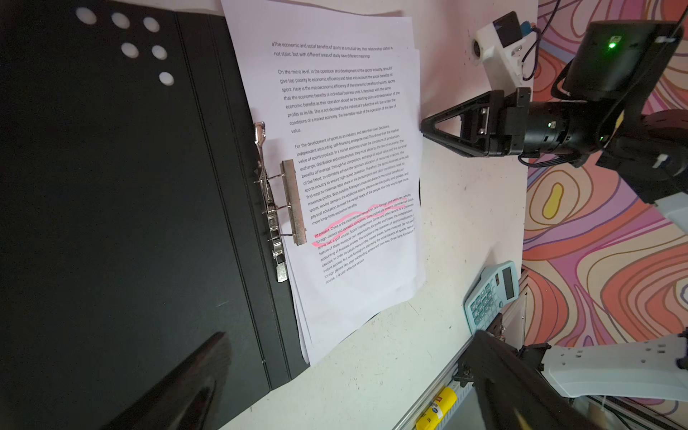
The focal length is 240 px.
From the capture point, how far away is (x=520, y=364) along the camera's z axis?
7.6 centimetres

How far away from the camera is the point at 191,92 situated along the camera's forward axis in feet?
0.56

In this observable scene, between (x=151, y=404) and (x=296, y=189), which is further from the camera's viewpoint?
(x=296, y=189)

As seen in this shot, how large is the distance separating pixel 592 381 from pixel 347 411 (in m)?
0.40

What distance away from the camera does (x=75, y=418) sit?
6.10 inches

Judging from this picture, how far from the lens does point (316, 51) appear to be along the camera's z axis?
22.4 cm

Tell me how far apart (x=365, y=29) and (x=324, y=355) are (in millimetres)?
339

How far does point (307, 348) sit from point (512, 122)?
0.32 m

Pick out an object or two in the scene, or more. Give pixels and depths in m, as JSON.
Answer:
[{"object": "files", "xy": [335, 178], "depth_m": 0.254}]

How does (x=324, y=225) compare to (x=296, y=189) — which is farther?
(x=324, y=225)

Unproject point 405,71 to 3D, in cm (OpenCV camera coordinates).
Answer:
(7.5, -16.2, 29.9)

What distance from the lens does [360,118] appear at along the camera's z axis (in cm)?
26.4

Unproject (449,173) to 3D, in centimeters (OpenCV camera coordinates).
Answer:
(16.9, -5.8, 39.1)

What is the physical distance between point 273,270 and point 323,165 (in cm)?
10.7

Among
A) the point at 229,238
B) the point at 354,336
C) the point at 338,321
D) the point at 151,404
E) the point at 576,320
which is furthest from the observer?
the point at 576,320

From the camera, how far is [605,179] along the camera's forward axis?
0.55m

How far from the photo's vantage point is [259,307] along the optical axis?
0.727ft

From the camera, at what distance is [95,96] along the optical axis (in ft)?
0.47
